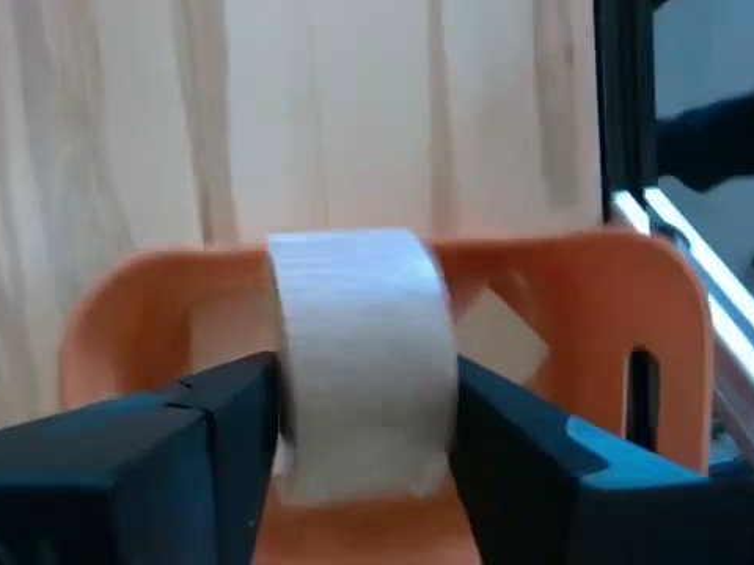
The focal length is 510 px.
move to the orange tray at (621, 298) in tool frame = 3.0 inches right / 0.1 inches up / 1.4 inches forward
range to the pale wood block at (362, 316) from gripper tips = 1.1 inches
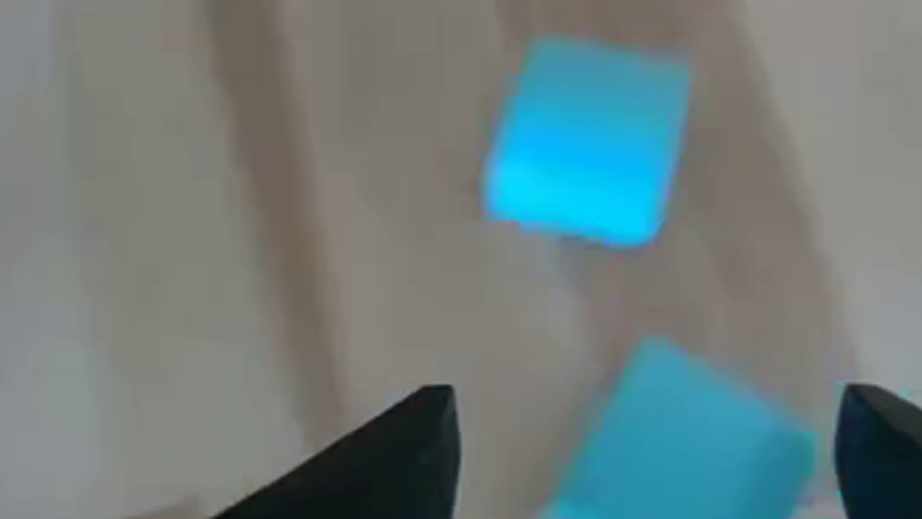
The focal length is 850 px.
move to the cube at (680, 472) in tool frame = 0.2 inches right / 0.5 inches down / 0.3 inches forward
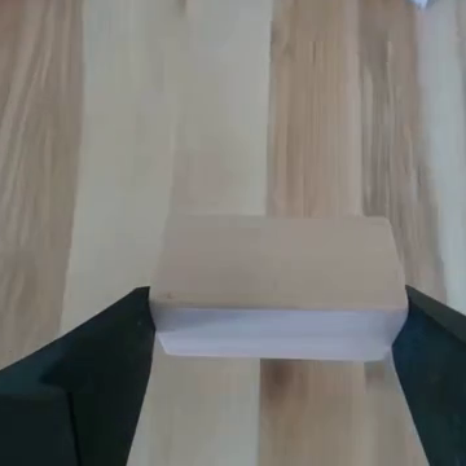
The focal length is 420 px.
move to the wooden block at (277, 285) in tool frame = 0.1 inches right / 0.3 inches up / 0.1 inches back
